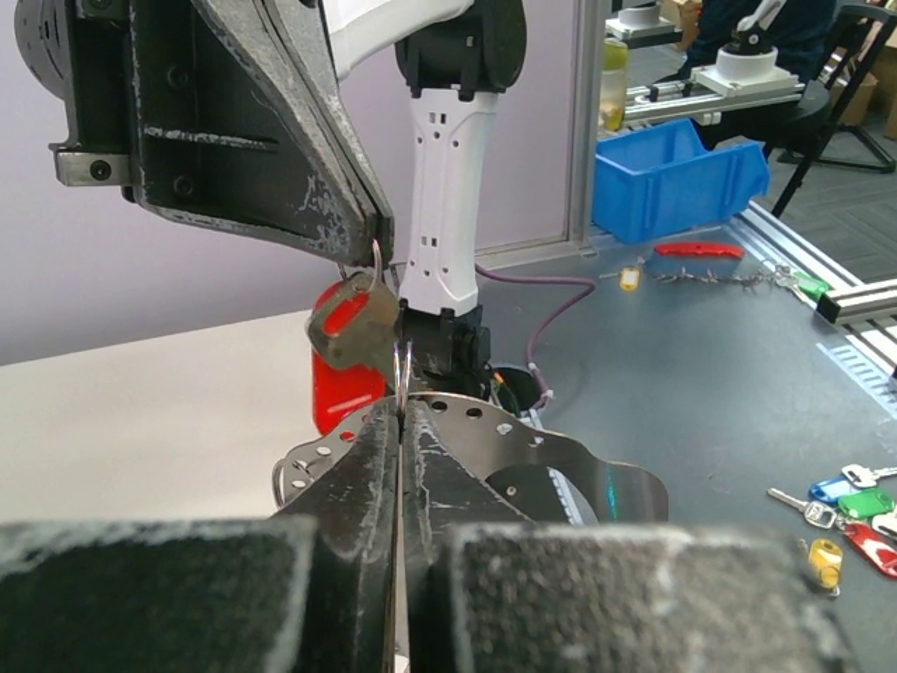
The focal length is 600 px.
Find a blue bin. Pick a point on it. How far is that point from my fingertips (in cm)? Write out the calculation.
Where the fingertips would meet: pixel (402, 410), depth ≈ 14.9 cm
Blue bin: pixel (670, 185), depth ≈ 83.4 cm
Ahead = object depth - fingertip depth = 83.4 - 14.9 = 68.5 cm
Right of the fingertips ≈ 36.6 cm
Down from the fingertips ≈ -23.1 cm
Distance = √(ahead² + right² + down²) = √(68.5² + 36.6² + (-23.1)²) = 81.0 cm
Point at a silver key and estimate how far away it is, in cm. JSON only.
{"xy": [819, 515], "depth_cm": 51.5}
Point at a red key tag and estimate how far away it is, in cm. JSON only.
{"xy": [865, 539], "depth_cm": 49.2}
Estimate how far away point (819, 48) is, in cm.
140.8
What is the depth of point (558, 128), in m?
0.82
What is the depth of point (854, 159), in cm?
282.9
